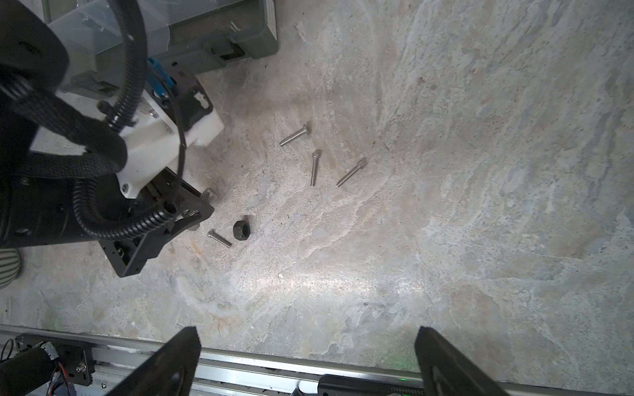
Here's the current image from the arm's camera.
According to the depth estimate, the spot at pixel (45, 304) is 0.423 m from the camera.
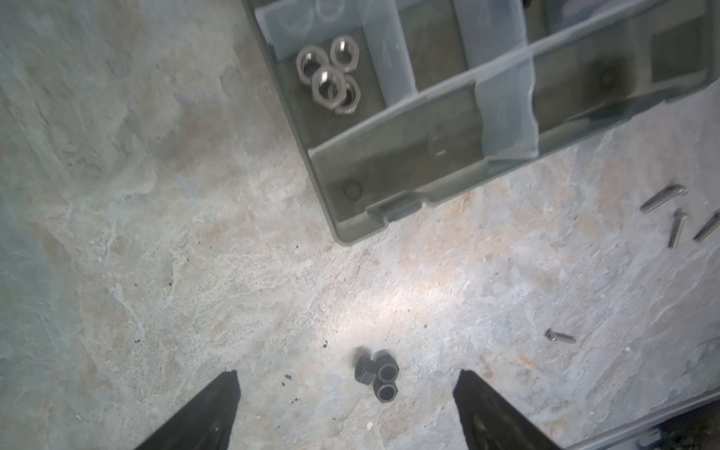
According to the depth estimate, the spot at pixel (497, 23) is 0.163 m from the camera.
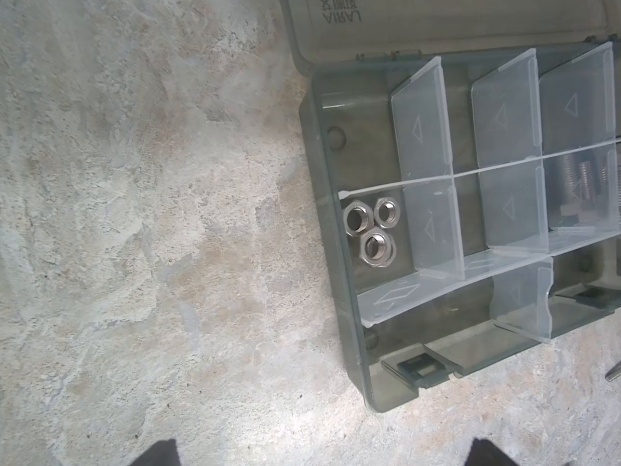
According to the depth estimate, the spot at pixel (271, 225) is 0.227 m from the camera.
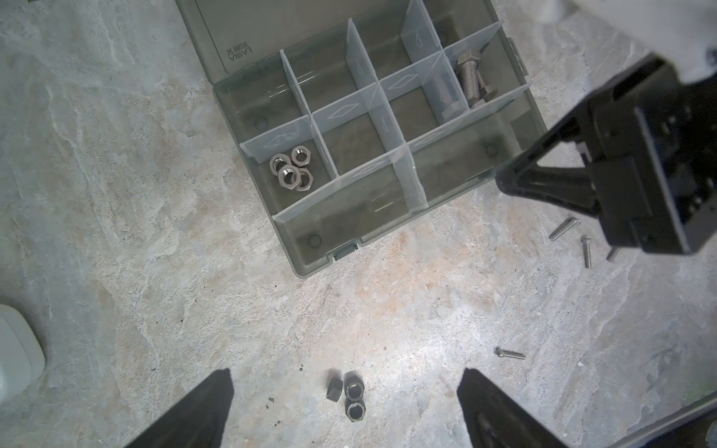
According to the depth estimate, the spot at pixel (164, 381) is 0.279 m from the camera.
